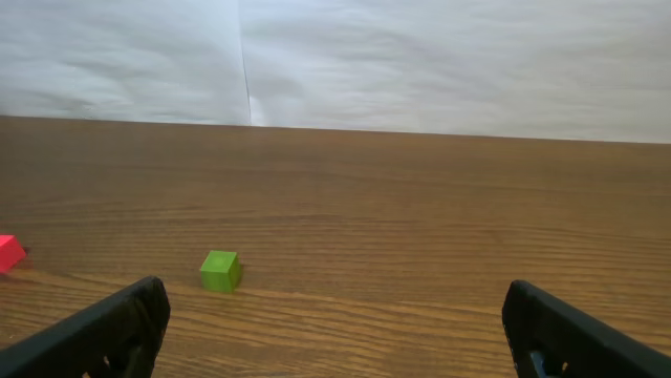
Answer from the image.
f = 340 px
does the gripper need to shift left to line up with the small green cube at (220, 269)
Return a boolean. true
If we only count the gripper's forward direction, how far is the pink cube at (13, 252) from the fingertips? 16.3 cm
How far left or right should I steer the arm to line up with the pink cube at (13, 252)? left: 33.6 cm
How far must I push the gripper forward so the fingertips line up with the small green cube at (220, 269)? 14.3 cm
